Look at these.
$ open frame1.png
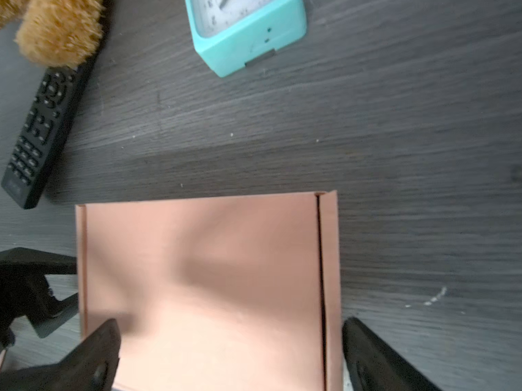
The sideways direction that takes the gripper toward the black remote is left.
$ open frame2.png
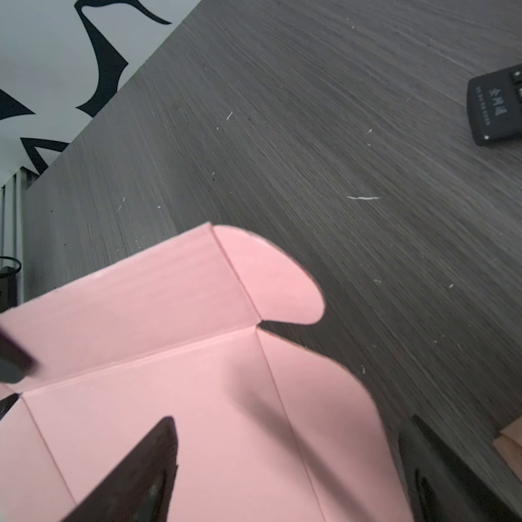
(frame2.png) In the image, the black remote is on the right.
